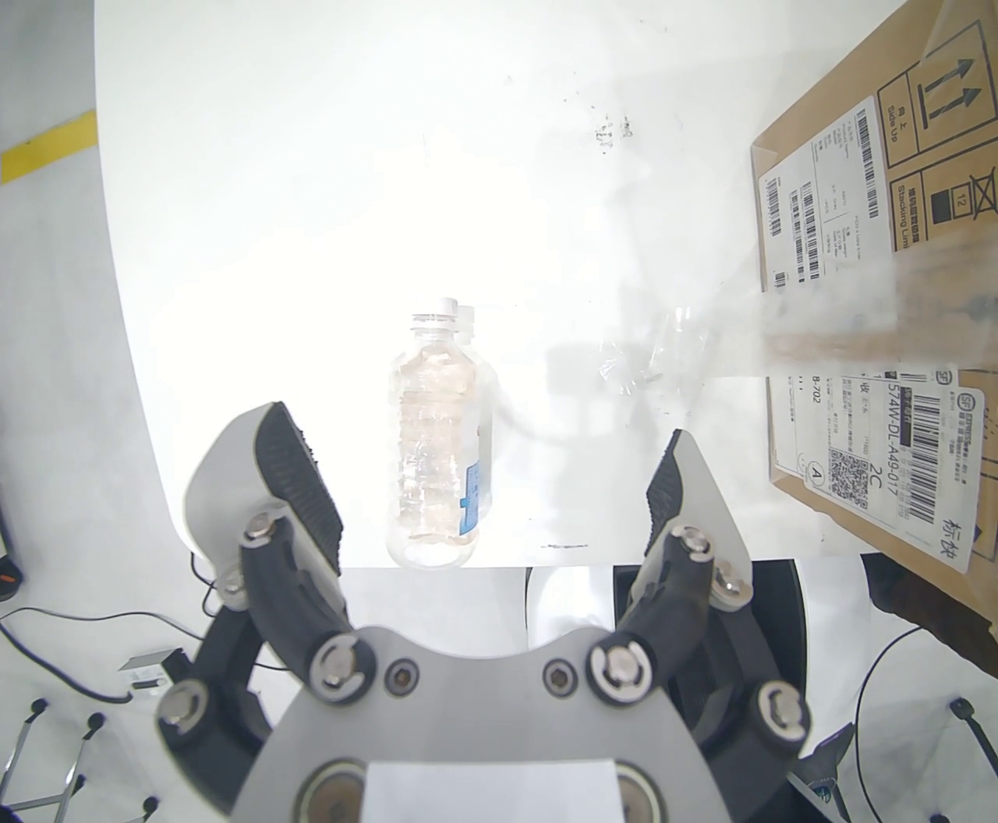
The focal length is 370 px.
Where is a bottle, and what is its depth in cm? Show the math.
Location: (434, 381)
Edge pixels: (432, 567), (436, 300)
Apparent span = √((436 - 432)² + (567 - 300)²) = 267 px
Real span ≈ 17.3 cm
Depth = focal length × real span / apparent span = 370 × 17.3 / 267 = 24.0 cm
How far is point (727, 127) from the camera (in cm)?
23.3
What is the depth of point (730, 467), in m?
0.275
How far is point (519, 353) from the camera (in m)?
0.276
